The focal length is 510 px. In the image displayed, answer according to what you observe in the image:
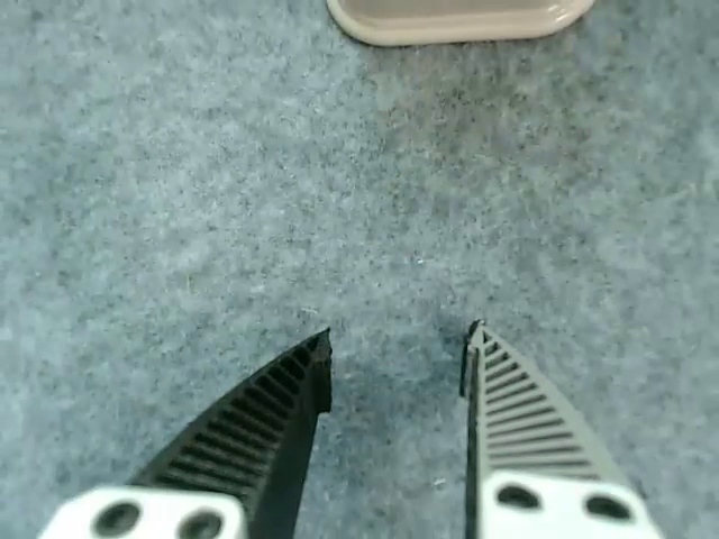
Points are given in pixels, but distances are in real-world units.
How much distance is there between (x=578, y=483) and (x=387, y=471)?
6.1cm

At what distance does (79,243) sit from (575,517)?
0.14 metres

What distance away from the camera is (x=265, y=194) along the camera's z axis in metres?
0.14

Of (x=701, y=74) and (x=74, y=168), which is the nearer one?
(x=701, y=74)

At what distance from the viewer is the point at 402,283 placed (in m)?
0.13

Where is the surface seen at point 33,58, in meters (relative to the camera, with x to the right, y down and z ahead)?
(-0.097, -0.063, 0.152)

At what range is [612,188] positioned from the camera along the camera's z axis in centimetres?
12.4

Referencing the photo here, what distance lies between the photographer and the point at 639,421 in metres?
0.12

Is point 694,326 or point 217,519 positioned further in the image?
point 694,326

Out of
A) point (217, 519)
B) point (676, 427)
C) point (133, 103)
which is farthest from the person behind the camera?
point (133, 103)

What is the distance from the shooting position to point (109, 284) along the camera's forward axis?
14.2 cm

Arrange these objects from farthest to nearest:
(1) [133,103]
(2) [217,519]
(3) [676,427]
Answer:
(1) [133,103], (3) [676,427], (2) [217,519]

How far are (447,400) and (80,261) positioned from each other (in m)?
0.11

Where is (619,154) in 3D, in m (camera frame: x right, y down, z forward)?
(0.064, -0.028, 0.125)

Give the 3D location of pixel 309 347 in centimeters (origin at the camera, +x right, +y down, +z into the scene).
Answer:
(-1.2, 1.9, 12.5)

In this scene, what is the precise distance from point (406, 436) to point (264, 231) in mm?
65

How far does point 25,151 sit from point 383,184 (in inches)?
4.22

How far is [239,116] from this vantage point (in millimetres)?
141

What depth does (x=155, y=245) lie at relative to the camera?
141mm

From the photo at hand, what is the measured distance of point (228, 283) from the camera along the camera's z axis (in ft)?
0.45

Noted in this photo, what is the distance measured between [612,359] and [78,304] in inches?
5.57

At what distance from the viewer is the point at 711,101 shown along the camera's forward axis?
4.80 inches

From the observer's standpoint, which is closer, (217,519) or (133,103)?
(217,519)
